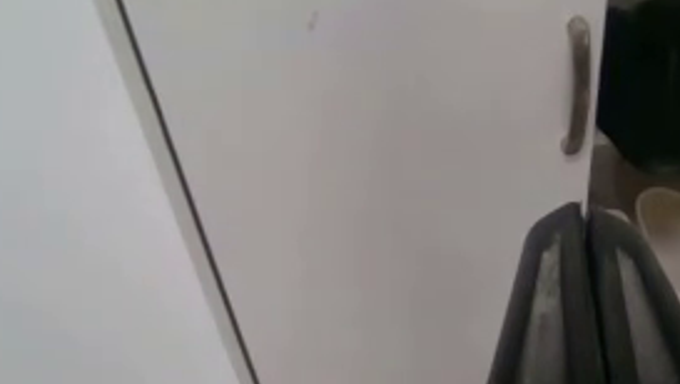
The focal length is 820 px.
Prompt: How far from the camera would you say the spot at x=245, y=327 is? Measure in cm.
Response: 54.3

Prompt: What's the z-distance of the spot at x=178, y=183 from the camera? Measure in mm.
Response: 457

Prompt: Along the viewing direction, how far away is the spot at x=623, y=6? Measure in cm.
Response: 76.5

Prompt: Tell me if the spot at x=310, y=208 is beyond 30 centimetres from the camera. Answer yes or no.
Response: Yes

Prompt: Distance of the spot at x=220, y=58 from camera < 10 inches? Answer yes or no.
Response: No

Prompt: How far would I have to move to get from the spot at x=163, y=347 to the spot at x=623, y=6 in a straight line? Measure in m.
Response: 0.613

